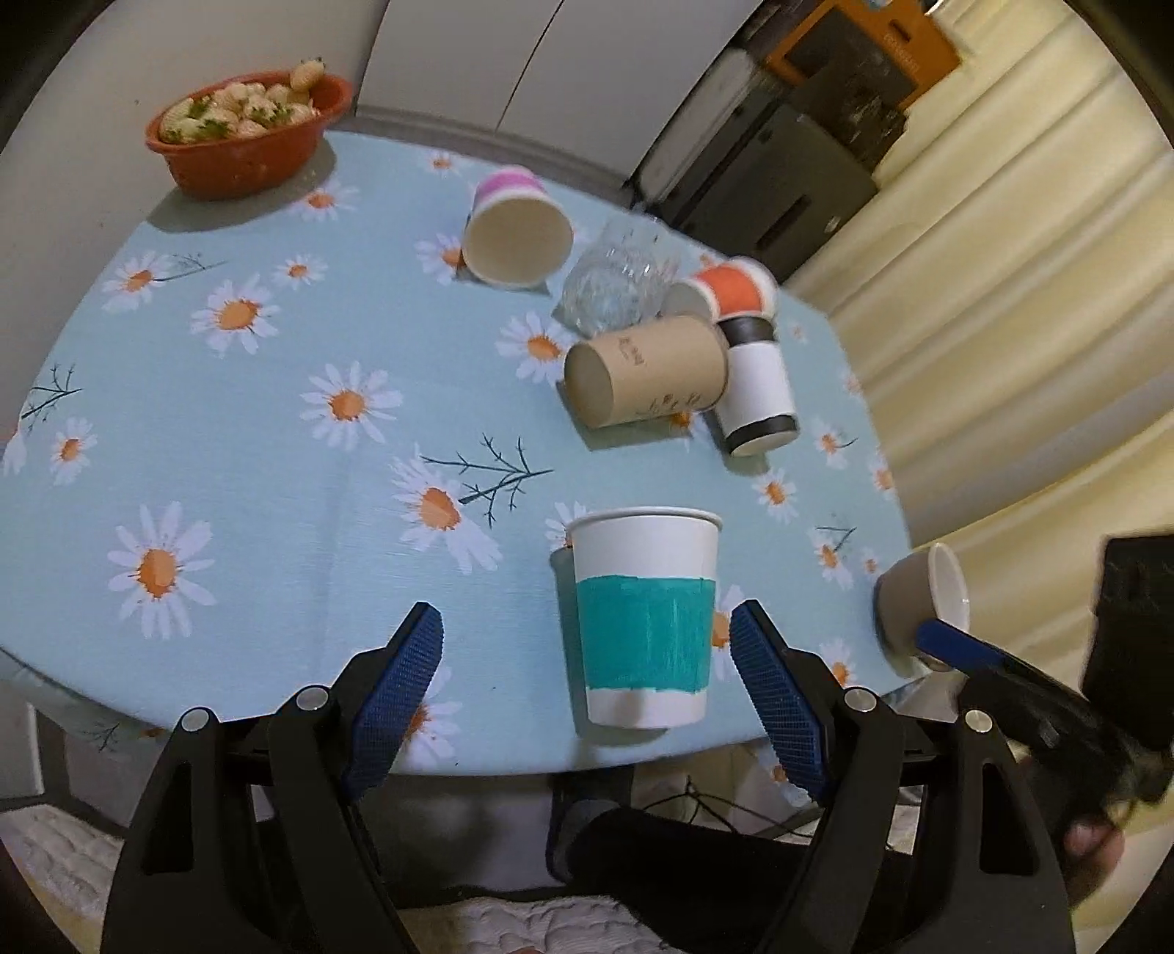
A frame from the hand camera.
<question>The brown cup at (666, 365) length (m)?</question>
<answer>Maybe 0.103 m.</answer>
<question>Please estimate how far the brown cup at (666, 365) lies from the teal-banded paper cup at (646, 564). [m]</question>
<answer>They're about 0.126 m apart.</answer>
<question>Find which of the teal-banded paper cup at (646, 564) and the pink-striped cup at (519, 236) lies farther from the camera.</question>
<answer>That would be the pink-striped cup.</answer>
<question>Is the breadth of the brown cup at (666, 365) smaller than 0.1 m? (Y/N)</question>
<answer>Y</answer>
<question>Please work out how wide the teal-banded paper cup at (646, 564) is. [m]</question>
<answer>Best guess: 0.057 m.</answer>
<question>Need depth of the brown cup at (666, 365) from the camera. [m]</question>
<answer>Its depth is about 0.251 m.</answer>
